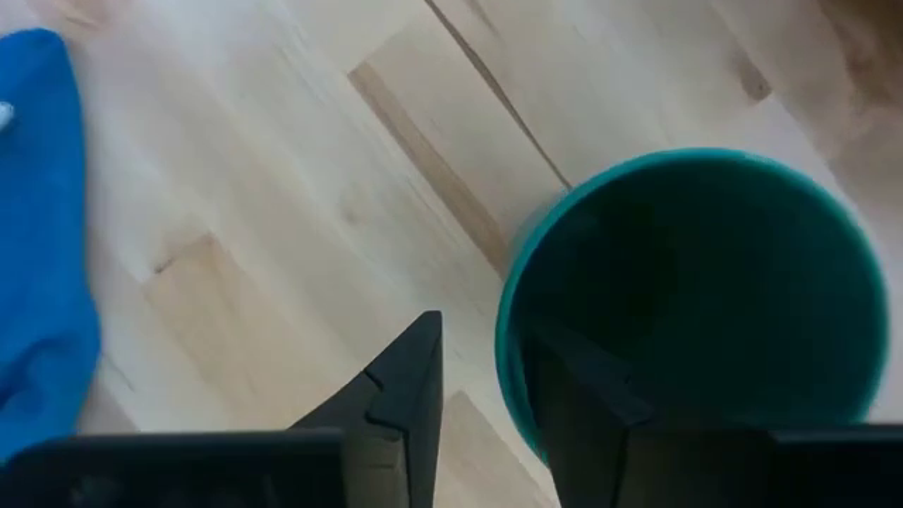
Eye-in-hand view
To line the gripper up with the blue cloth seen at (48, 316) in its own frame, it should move 0.180 meters left and 0.037 meters down.
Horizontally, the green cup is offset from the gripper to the right.
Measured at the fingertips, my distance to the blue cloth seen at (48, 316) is 0.198 meters.
